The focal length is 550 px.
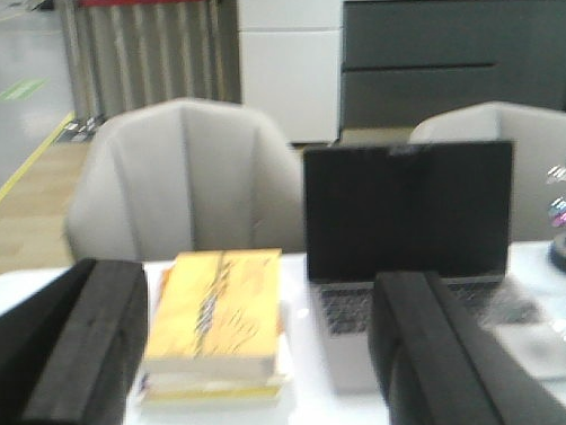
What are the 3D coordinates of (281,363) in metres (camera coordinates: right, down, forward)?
(-0.002, 0.167, 0.628)

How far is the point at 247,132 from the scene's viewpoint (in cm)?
110.0

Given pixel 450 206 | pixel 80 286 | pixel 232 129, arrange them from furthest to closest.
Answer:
pixel 232 129 → pixel 450 206 → pixel 80 286

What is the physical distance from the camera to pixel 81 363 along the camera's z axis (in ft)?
0.28

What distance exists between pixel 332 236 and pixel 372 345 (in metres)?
0.68

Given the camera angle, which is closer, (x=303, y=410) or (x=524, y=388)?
(x=524, y=388)

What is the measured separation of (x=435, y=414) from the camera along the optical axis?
76mm

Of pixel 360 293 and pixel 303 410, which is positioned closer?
pixel 303 410

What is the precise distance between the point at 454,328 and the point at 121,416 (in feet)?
0.20

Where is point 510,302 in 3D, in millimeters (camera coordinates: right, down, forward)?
(308, 121, 774)

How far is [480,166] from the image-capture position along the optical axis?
780 mm

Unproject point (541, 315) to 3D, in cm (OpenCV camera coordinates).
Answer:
(33.9, 13.3, 75.1)

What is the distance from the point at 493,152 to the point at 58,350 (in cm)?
77.2

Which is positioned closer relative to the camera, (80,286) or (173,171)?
(80,286)

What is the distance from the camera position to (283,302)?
78.6cm

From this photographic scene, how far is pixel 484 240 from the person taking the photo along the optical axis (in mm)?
816

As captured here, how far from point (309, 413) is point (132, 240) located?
0.60m

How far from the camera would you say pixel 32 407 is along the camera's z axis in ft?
0.25

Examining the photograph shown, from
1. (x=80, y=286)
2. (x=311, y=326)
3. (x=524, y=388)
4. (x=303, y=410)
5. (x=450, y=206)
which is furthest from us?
(x=450, y=206)

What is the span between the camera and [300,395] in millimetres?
638

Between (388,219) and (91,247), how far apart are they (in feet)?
1.78

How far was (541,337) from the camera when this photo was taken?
713 millimetres

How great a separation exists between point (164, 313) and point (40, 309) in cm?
59.3
